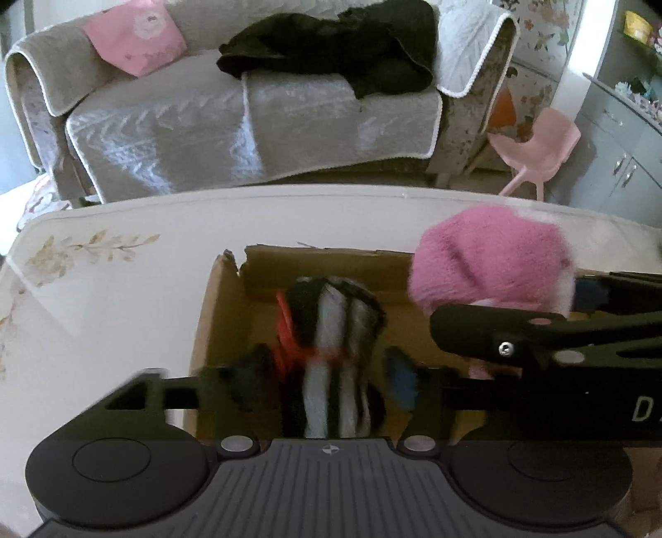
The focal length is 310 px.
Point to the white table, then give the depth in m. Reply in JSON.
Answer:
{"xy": [103, 298], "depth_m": 0.195}

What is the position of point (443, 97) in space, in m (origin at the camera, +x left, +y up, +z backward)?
(-0.354, 0.579, -0.798)

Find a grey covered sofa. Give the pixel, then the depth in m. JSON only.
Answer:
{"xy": [248, 123], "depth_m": 0.765}

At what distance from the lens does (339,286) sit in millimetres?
133

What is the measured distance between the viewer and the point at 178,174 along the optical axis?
33.50 inches

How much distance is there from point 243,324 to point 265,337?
1.7 centimetres

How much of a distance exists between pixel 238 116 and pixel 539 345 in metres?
0.891

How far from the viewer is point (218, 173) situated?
0.885 metres

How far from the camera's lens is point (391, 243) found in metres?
0.258

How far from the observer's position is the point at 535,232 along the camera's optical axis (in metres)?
0.106

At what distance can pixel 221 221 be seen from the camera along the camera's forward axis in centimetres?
25.6

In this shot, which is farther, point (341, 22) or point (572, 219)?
point (341, 22)

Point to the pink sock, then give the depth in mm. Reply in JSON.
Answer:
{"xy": [488, 260], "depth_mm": 113}

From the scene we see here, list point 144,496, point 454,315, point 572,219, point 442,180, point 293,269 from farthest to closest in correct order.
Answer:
1. point 442,180
2. point 572,219
3. point 293,269
4. point 454,315
5. point 144,496

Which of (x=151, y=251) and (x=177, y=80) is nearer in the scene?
(x=151, y=251)

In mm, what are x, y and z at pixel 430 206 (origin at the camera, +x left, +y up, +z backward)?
(-102, 77, -298)

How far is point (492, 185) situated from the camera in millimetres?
1258

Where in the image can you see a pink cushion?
(137, 37)

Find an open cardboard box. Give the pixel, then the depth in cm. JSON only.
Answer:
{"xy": [223, 289], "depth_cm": 15.8}

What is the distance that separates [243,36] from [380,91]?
0.474 metres

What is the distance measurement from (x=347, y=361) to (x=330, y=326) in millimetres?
16

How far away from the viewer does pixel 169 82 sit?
2.360ft
